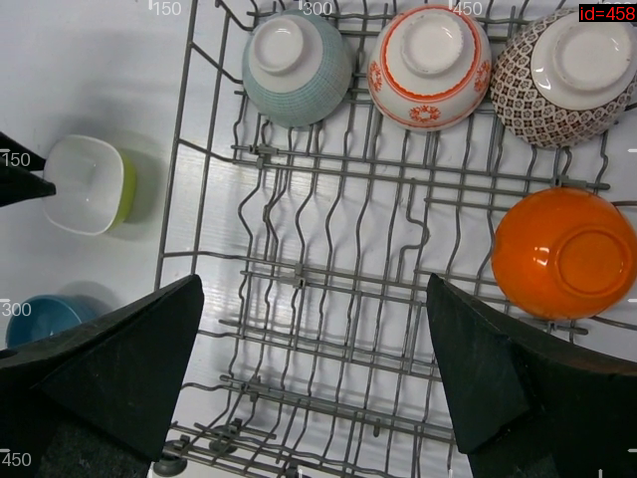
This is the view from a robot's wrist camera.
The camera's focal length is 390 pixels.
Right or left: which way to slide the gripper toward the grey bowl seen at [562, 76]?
right

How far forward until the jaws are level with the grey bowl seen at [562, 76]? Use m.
0.200

